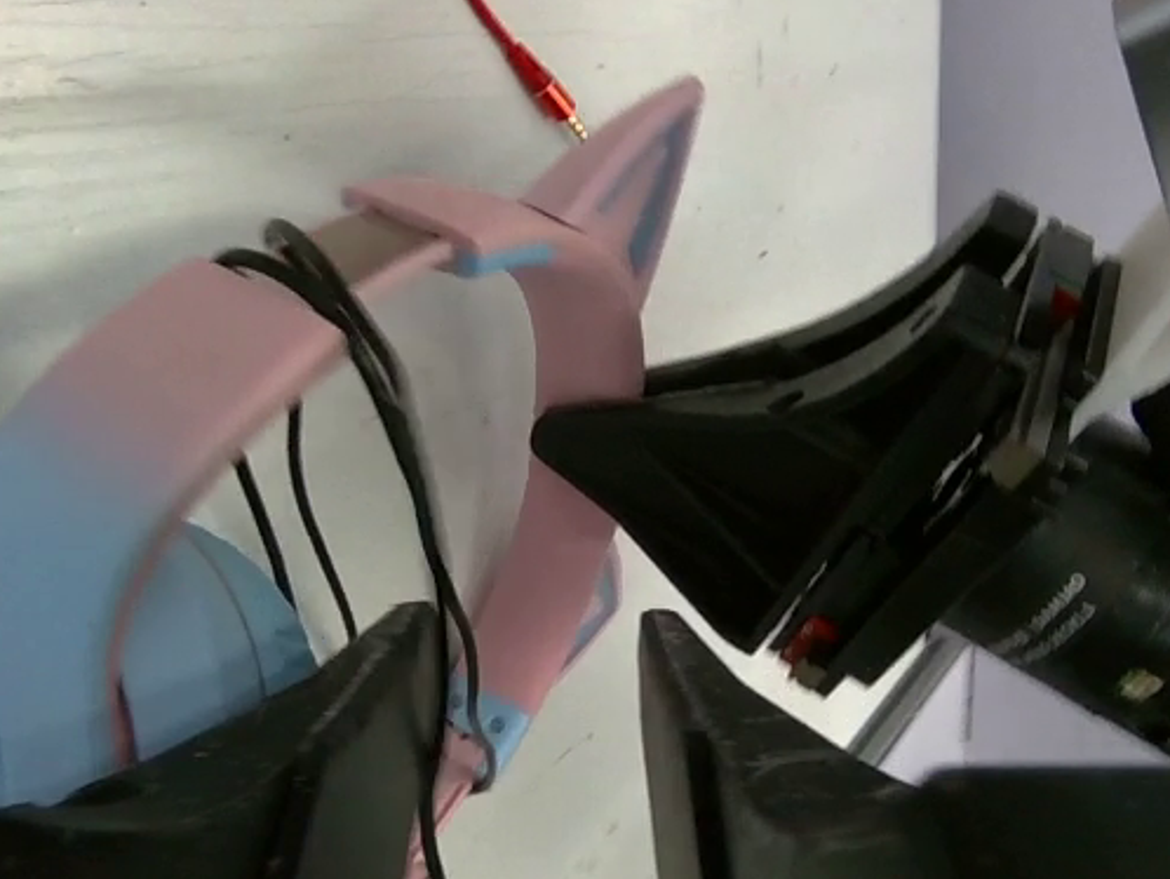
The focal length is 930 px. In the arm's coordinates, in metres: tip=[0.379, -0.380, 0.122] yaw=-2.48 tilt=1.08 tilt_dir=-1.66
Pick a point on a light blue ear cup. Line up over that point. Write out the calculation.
Light blue ear cup: at (22, 659)
Spot straight below the gripper: (212, 550)
Offset right in the image ≈ -0.069 m
Offset up in the image ≈ 0.009 m, after correcting for the viewing angle (in raw pixels, the point is below the landing spot)
Image right, in the arm's axes = (cos(yaw), sin(yaw)) = (cos(-2.48), sin(-2.48)) = (-0.789, -0.614)
Image up, in the arm's axes = (-sin(yaw), cos(yaw)) = (0.614, -0.789)
Move = offset right * image right + offset up * image up = -0.069 * (-0.789, -0.614) + 0.009 * (0.614, -0.789) = (0.060, 0.035) m
Goal = tip + move = (0.379, -0.380) + (0.060, 0.035) = (0.439, -0.345) m
Distance to move = sqrt(0.060^2 + 0.035^2) = 0.069 m
Lined up before moving (within 0.02 m)? 0.069 >= 0.02, so no
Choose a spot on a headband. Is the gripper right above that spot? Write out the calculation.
Headband: at (186, 400)
Spot straight below the gripper: (212, 550)
Offset right in the image ≈ -0.048 m
Offset up in the image ≈ 0.038 m
Image right, in the arm's axes = (cos(yaw), sin(yaw)) = (cos(-2.48), sin(-2.48)) = (-0.789, -0.614)
Image up, in the arm's axes = (-sin(yaw), cos(yaw)) = (0.614, -0.789)
Move = offset right * image right + offset up * image up = -0.048 * (-0.789, -0.614) + 0.038 * (0.614, -0.789) = (0.061, -0.001) m
Goal = tip + move = (0.379, -0.380) + (0.061, -0.001) = (0.440, -0.381) m
Distance to move = sqrt(0.061^2 + (-0.001)^2) = 0.061 m
Lined up (within 0.02 m)? 0.061 >= 0.02, so no
